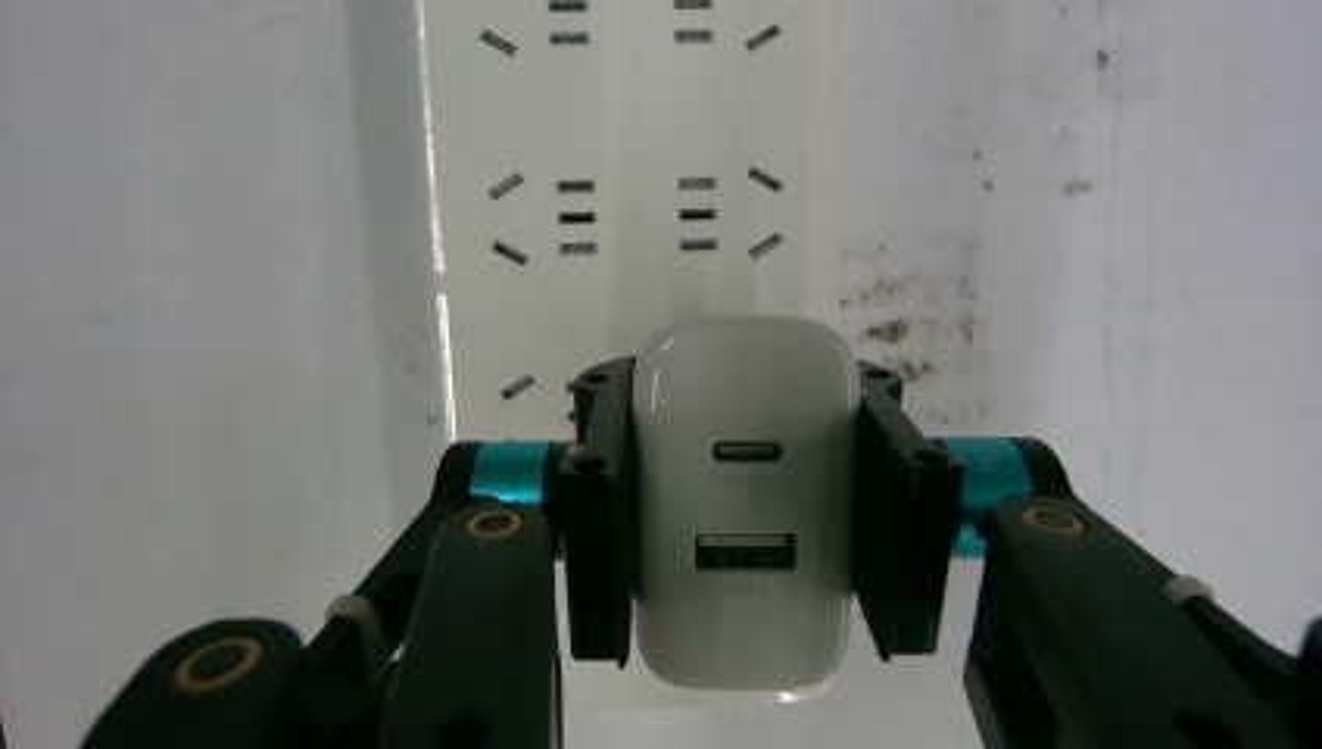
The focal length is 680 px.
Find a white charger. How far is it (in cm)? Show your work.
Position in the image: (746, 382)
Edges: (746, 319), (746, 688)
Size in the image = 688 - 319 = 369 px
Actual size ≈ 5.2 cm
Distance from the camera = focal length × actual size / size in the image = 680 × 5.2 / 369 = 9.6 cm
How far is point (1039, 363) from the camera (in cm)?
17.8
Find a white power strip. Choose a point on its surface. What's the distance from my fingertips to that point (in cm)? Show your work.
Where the fingertips would meet: pixel (713, 425), depth ≈ 11.2 cm
White power strip: pixel (634, 117), depth ≈ 13.8 cm
Ahead = object depth - fingertip depth = 13.8 - 11.2 = 2.6 cm
Right of the fingertips ≈ -1.4 cm
Down from the fingertips ≈ -6.1 cm
Straight-line distance = √(ahead² + right² + down²) = √(2.6² + (-1.4)² + (-6.1)²) = 6.8 cm
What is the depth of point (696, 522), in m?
0.092
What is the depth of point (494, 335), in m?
0.143
